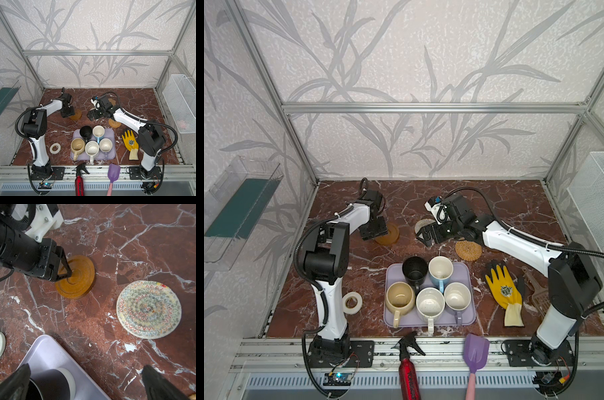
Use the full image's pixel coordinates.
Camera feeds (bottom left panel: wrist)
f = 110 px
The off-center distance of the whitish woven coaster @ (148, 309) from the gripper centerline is 12.2 centimeters to the right.
